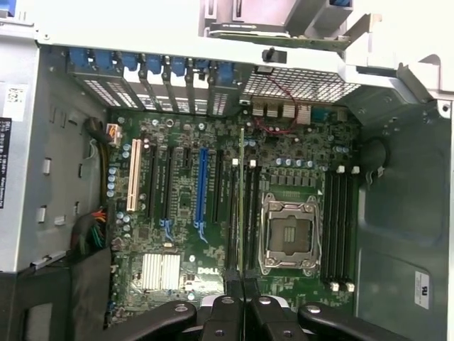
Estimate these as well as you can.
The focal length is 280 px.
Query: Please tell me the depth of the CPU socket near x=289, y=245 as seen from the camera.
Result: 35 centimetres
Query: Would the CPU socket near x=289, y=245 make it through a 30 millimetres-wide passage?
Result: no
